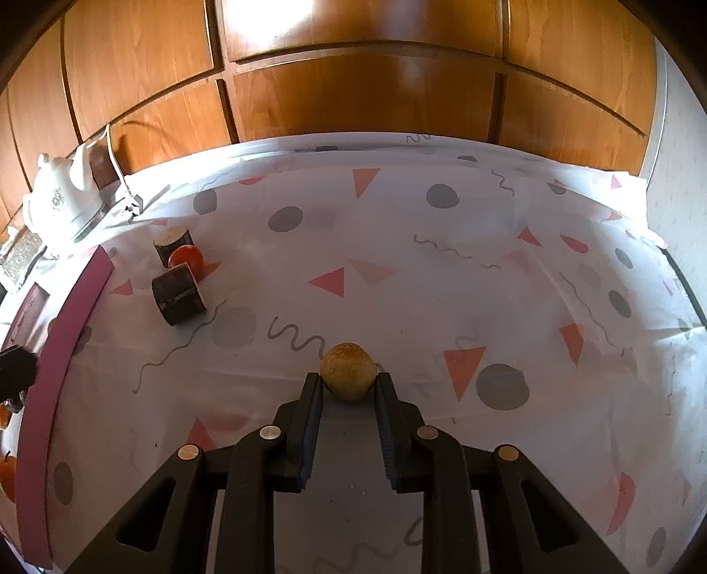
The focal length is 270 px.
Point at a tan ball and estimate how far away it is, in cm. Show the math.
Pixel: (348, 371)
Endpoints: (327, 351), (368, 391)
Size in pixels = √((368 - 327)² + (391 - 351)²) = 57 px
True size ≈ 2.5 cm
Depth = focal length × true size / size in pixels = 270 × 2.5 / 57 = 11.8 cm
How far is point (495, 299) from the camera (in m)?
0.157
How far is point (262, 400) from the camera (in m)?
0.123
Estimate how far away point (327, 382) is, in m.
0.117
